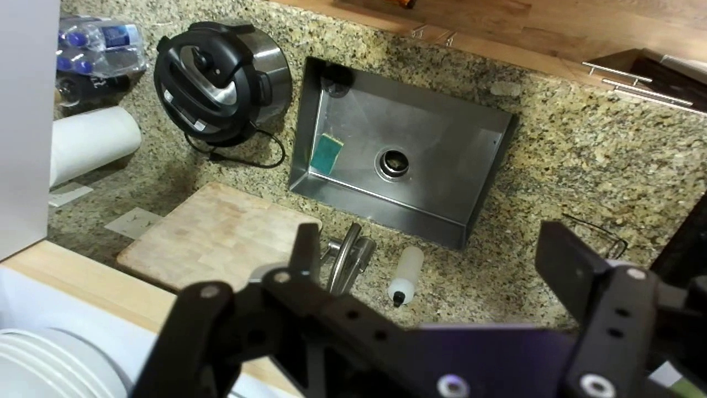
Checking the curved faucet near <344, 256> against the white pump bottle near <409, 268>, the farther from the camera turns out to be the white pump bottle.
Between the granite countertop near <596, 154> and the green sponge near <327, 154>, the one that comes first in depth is the granite countertop.
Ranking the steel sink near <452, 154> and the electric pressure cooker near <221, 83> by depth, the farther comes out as the steel sink.
